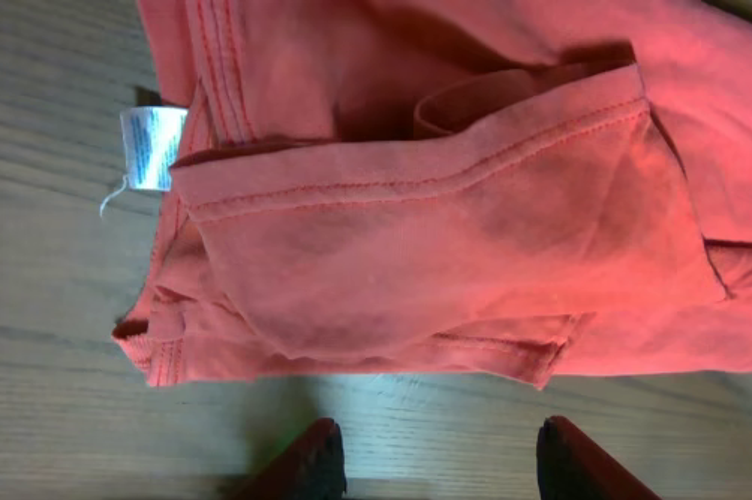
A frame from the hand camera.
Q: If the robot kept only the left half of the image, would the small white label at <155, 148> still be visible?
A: Yes
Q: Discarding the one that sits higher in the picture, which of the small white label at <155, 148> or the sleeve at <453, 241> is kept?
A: The sleeve
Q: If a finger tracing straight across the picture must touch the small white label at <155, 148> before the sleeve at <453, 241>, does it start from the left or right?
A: Left
